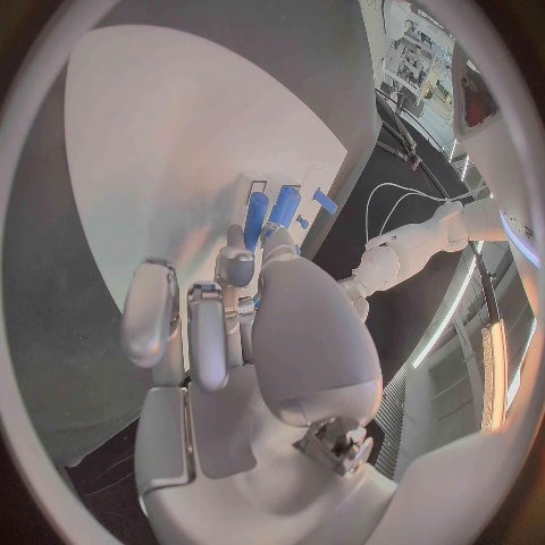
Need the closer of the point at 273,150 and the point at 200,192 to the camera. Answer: Depth-wise, of the point at 273,150 and the point at 200,192, the nearer is the point at 200,192.
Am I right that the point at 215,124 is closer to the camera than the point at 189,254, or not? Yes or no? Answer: Yes.
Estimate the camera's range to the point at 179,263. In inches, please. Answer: The point at 179,263 has a depth from the camera of 4.6 inches.
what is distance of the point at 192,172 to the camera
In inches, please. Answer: The distance between the camera and the point at 192,172 comes out to 3.2 inches.
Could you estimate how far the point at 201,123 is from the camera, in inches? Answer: In this image, the depth of the point at 201,123 is roughly 2.7 inches.
